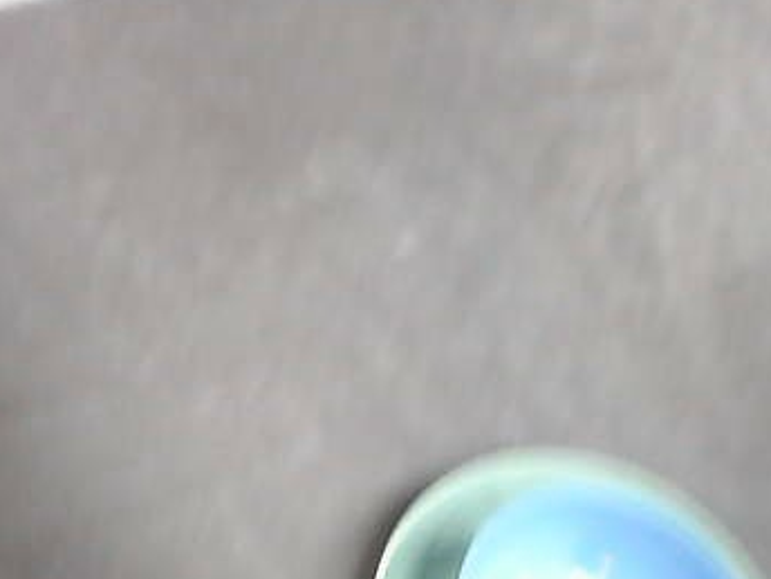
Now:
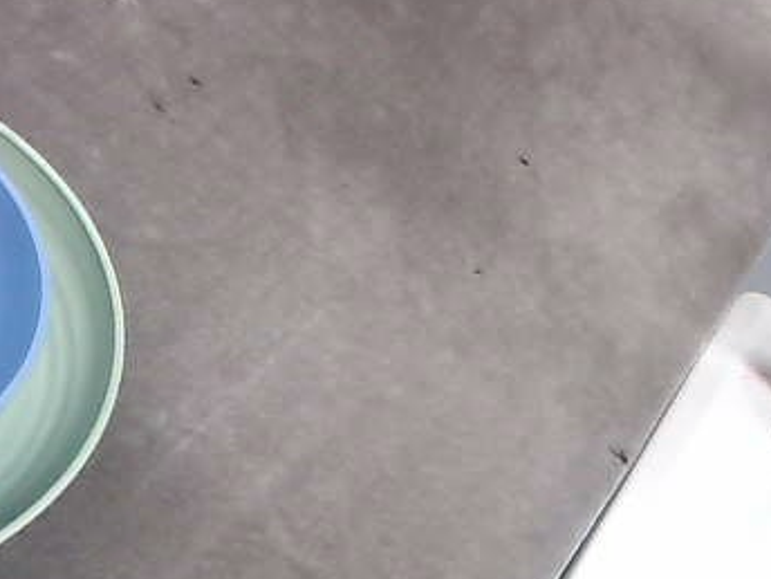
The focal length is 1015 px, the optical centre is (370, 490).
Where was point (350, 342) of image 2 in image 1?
out of view
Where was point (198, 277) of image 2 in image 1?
out of view
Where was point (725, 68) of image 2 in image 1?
out of view
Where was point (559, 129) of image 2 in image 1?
out of view
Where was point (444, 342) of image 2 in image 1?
out of view
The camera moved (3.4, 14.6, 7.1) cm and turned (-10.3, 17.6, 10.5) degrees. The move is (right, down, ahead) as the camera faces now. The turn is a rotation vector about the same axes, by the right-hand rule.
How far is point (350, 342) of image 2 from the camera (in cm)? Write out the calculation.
Match in image 1: out of view, so can't triangulate
Depth by eye ~ 42.0 cm
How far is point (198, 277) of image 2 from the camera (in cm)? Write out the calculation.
Match in image 1: out of view, so can't triangulate
Depth by eye ~ 40.1 cm
